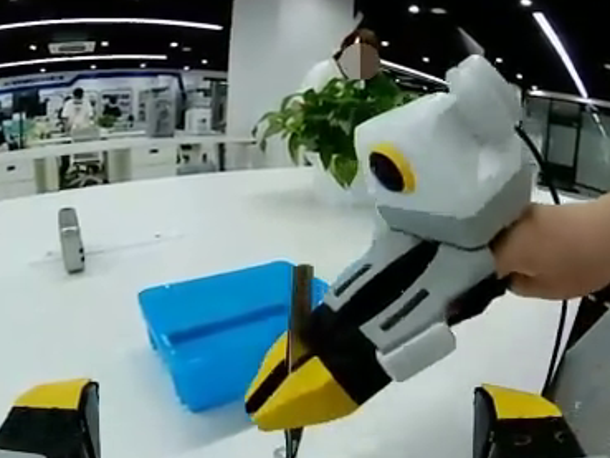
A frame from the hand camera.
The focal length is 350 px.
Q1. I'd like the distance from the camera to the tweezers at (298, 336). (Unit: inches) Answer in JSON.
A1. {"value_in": 6.3}

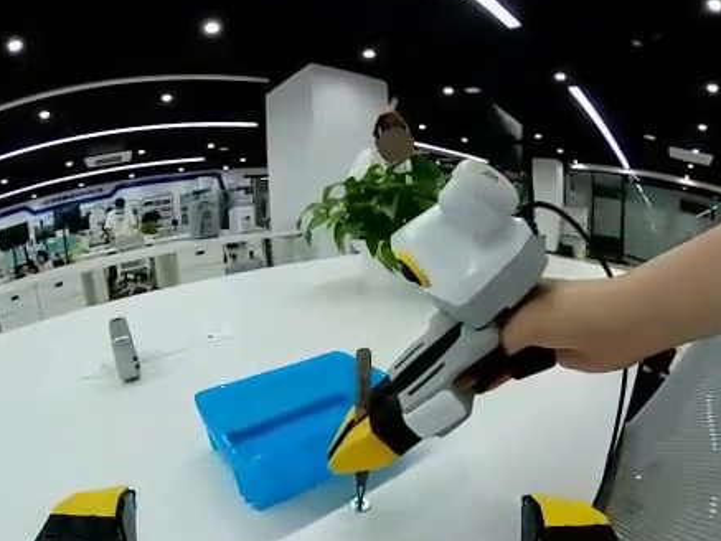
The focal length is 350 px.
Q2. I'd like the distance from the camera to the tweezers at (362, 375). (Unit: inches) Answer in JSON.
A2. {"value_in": 7.9}

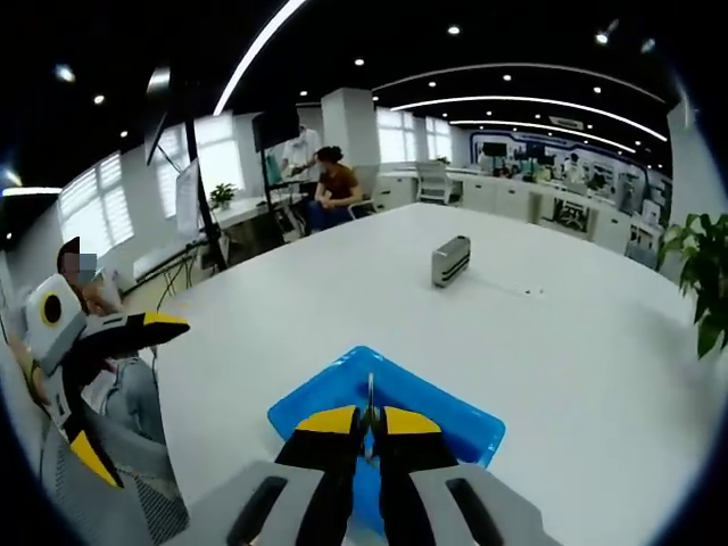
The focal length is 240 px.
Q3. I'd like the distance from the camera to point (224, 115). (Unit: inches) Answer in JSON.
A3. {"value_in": 107.4}

